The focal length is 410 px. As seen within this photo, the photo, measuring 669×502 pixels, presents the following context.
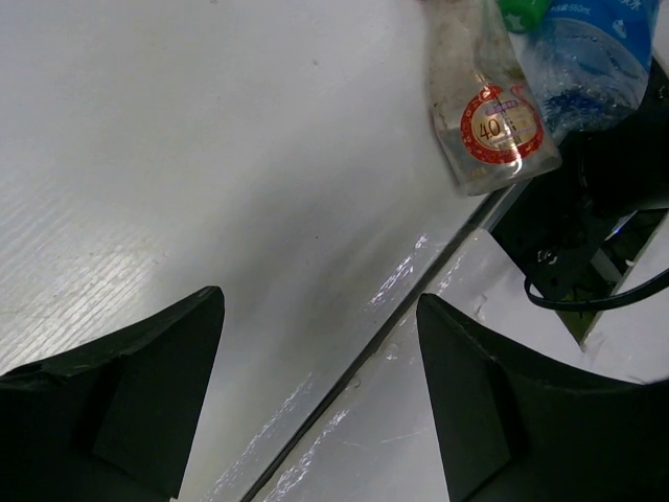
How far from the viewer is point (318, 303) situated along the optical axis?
0.23 metres

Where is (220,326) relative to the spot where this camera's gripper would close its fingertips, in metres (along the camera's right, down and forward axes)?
(-0.036, 0.010, 0.001)

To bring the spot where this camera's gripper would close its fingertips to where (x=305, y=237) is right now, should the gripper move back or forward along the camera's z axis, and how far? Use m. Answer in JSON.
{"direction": "forward", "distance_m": 0.082}

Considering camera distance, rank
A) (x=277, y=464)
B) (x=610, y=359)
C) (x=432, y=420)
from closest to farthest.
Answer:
(x=277, y=464)
(x=432, y=420)
(x=610, y=359)

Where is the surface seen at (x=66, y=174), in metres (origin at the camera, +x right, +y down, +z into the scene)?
(-0.129, -0.039, 0.196)

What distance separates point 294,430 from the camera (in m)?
0.23

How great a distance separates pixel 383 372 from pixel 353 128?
0.14 m

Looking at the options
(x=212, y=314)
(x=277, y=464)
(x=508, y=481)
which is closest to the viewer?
(x=508, y=481)

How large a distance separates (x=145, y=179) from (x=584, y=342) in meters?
0.31

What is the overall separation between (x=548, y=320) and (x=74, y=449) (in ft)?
0.94

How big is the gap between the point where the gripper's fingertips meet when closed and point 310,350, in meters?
0.09

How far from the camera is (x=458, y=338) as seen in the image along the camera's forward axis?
9.9cm

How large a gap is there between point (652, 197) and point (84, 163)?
0.32m

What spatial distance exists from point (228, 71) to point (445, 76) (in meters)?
0.12

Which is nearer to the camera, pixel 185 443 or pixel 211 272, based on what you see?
pixel 185 443

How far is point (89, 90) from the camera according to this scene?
0.20m

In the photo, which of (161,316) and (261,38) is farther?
(261,38)

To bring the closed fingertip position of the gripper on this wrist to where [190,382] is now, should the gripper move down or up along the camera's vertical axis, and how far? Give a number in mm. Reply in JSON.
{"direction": "down", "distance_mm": 21}

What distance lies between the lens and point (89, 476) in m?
0.07

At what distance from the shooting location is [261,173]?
0.736 feet

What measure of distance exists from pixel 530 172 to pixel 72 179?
0.23m

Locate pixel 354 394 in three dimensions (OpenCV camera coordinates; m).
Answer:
(0.012, 0.080, 0.235)

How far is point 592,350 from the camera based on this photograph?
300 millimetres

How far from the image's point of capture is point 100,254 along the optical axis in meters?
0.20

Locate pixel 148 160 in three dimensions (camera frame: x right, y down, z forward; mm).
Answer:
(-94, -48, 207)

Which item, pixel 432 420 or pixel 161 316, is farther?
pixel 432 420

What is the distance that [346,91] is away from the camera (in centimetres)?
24.0
